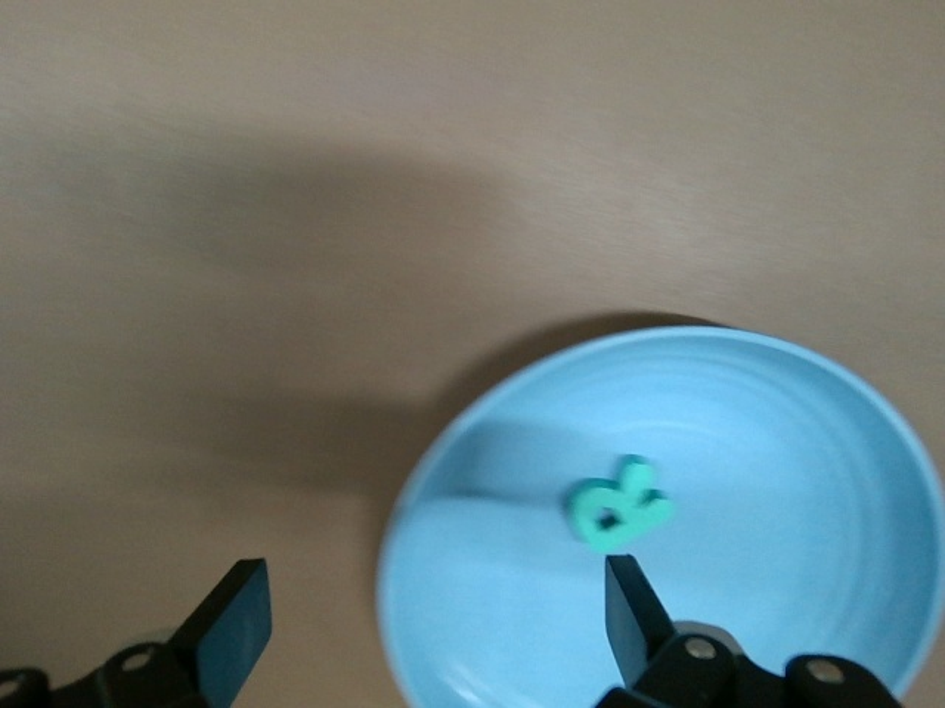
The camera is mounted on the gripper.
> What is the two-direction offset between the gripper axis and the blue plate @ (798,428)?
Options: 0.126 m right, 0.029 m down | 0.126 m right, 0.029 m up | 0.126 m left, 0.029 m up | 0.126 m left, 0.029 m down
0.126 m right, 0.029 m up
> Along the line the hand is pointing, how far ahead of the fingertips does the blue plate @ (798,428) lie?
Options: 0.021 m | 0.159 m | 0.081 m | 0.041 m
0.041 m
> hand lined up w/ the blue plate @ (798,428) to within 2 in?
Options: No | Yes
No
